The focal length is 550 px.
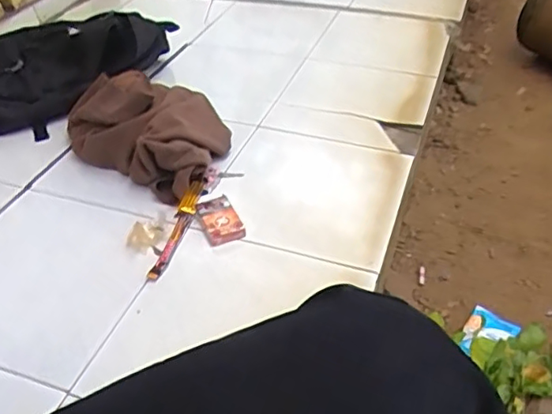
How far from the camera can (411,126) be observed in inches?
42.86

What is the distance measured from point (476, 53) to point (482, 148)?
1.488ft

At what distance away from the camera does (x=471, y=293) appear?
39.50 inches

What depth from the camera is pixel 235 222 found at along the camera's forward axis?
836mm

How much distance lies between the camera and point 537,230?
1094 millimetres

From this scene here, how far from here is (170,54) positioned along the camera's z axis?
1275mm

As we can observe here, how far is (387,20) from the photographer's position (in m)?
1.435

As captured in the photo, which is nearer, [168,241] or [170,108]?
[168,241]

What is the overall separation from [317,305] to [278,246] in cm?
53.3

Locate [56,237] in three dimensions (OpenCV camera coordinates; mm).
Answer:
(-333, 46, 840)

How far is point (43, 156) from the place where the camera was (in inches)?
41.48

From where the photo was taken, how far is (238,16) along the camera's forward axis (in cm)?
151.8

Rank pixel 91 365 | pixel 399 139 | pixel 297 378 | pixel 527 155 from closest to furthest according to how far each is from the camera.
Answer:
pixel 297 378
pixel 91 365
pixel 399 139
pixel 527 155

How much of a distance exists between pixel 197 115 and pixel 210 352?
0.695 meters

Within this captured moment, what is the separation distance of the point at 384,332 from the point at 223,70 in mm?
1299

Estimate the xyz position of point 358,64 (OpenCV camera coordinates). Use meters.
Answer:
(0.197, -0.341, 1.325)

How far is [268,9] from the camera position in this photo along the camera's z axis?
147.6 centimetres

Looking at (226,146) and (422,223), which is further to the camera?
(422,223)

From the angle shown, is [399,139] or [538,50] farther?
[538,50]

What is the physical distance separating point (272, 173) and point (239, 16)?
0.591m

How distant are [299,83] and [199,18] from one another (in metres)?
0.370

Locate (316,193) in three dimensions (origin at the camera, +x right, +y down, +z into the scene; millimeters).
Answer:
(82, -26, 1122)

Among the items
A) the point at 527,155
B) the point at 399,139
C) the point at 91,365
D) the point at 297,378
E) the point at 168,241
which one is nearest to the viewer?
the point at 297,378
